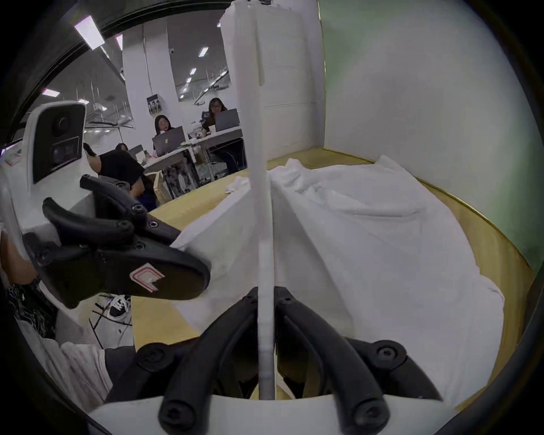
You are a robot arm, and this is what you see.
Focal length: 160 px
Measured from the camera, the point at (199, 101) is 276.1 centimetres away.
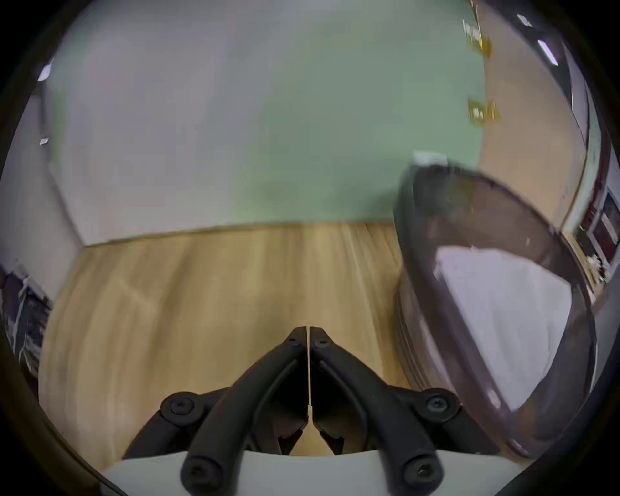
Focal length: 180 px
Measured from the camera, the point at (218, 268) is 27.5 centimetres away.
